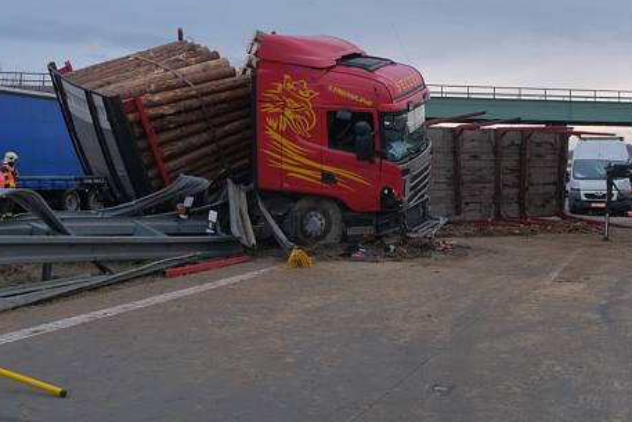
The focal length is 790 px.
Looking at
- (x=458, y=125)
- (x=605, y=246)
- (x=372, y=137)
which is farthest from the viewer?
(x=458, y=125)

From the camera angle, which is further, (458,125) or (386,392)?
(458,125)

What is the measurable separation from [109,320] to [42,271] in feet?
9.05

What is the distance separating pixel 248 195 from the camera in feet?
41.8

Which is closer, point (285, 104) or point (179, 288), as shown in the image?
point (179, 288)

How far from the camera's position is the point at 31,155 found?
2211 cm

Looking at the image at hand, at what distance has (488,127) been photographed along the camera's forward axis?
17626 millimetres

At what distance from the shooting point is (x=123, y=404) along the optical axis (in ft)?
17.1

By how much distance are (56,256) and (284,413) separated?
187 inches

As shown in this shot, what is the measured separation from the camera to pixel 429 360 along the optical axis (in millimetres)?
6191

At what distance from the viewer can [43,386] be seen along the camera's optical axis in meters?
5.36

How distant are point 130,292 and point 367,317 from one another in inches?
116

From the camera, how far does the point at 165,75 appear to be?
40.0 feet

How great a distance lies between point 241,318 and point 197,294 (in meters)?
1.57

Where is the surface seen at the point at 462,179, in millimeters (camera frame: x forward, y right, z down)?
(17458, 3259, -707)

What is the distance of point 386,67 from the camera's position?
12.9 meters

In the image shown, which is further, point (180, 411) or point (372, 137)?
point (372, 137)

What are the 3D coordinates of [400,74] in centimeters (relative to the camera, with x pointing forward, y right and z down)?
(1287, 139, -225)

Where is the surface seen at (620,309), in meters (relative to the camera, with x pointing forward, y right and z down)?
(8.20, 3.17, 1.02)

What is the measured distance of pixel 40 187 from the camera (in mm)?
22548

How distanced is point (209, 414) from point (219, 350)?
1579 millimetres

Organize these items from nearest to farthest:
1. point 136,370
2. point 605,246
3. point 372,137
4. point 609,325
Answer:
point 136,370 → point 609,325 → point 372,137 → point 605,246

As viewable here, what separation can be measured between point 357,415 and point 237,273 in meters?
6.18
